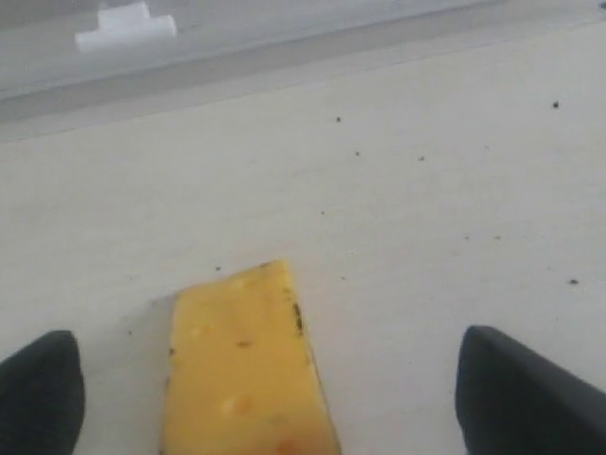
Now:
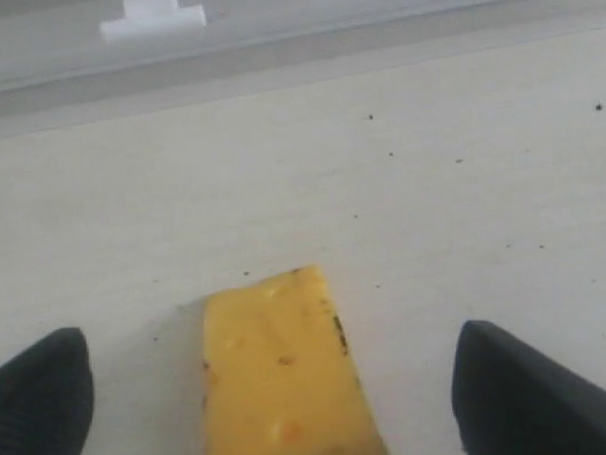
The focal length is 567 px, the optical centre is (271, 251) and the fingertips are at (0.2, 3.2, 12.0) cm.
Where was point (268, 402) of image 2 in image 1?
[224, 380]
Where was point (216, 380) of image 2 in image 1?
[180, 363]
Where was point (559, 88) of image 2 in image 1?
[517, 88]
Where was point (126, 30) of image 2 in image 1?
[100, 41]
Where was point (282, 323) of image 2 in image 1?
[246, 311]
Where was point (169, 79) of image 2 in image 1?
[146, 88]
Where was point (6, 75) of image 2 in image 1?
out of view
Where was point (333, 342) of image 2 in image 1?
[290, 325]
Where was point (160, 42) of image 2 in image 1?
[134, 52]
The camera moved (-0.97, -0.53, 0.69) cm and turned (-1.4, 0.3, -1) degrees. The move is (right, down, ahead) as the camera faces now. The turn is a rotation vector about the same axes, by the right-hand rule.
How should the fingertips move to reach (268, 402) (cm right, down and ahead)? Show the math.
Same point in image 1: (224, 380)
Lens distortion: small
Corrected for the turn = (224, 380) rotated by (1.4, -0.3, 1) degrees = (219, 365)
Parallax in x = 219 - 268 = -49 px
Pixels from centre = 219 - 271 = -52 px
Depth = (focal length * move right - pixels from centre * move ahead) / parallax = (567 * (-0.97) - (-52) * 0.69) / (-49) = (-549.99 - (-35.88)) / (-49) = -514.11 / (-49) = 10.5 cm
Right of the camera = (x - centre x) * depth / focal length = (268 - 271) * 10.5 / 567 = -0.1 cm
Down from the camera = (y - centre y) * depth / focal length = (402 - 251) * 10.5 / 567 = 2.8 cm
Offset = (right, down, depth) - fingertips = (-0.1, 2.8, 10.5) - (0.2, 3.2, 12.0) = (-0.3, -0.4, -1.5) cm
If I closed now, would that point be between the fingertips? yes
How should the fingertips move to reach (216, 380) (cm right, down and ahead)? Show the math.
Same point in image 1: (180, 363)
Lens distortion: small
Corrected for the turn = (180, 363) rotated by (1.4, -0.3, 1) degrees = (176, 347)
Parallax in x = 176 - 216 = -40 px
Pixels from centre = 176 - 271 = -95 px
Depth = (focal length * move right - pixels from centre * move ahead) / parallax = (567 * (-0.97) - (-95) * 0.69) / (-40) = (-549.99 - (-65.55)) / (-40) = -484.44 / (-40) = 12.1 cm
Right of the camera = (x - centre x) * depth / focal length = (216 - 271) * 12.1 / 567 = -1.2 cm
Down from the camera = (y - centre y) * depth / focal length = (380 - 251) * 12.1 / 567 = 2.8 cm
Offset = (right, down, depth) - fingertips = (-1.2, 2.8, 12.1) - (0.2, 3.2, 12.0) = (-1.4, -0.4, 0.1) cm
If I closed now, would that point be between the fingertips? yes
